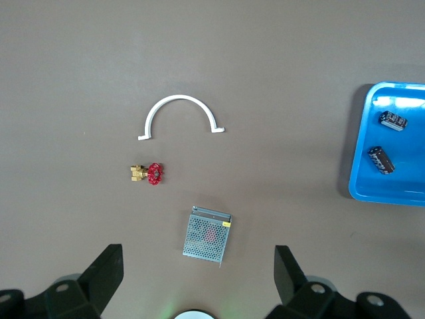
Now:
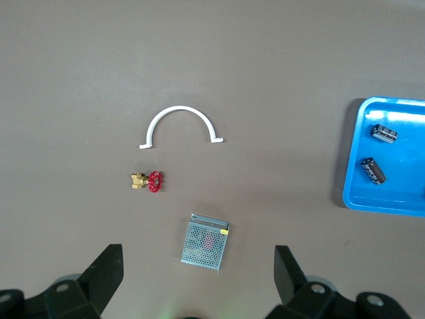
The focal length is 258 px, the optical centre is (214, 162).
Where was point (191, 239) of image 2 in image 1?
[193, 232]
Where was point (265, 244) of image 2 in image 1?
[268, 236]
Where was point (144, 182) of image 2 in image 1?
[143, 174]
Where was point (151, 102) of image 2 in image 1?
[149, 91]
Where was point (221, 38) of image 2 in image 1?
[221, 23]
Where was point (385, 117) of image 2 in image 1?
[394, 104]
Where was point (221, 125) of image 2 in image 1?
[222, 114]
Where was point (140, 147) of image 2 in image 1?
[138, 138]
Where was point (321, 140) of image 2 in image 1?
[326, 129]
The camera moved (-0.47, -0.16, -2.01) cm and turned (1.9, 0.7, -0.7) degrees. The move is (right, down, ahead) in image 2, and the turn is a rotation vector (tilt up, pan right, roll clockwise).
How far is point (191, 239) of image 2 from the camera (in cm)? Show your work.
Same point in image 1: (193, 232)
Lens distortion: small
Corrected for the turn = (193, 232) rotated by (-1.9, -0.7, 0.7) degrees = (189, 241)
Parallax in x = 189 - 191 = -2 px, too small to triangulate
Estimated depth: about 65.3 cm
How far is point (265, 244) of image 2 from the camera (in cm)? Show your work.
Same point in image 1: (268, 236)
Lens distortion: small
Corrected for the turn = (268, 236) rotated by (-1.9, -0.7, 0.7) degrees = (264, 246)
Parallax in y = 246 - 244 = 2 px, too small to triangulate
Estimated depth: about 66.4 cm
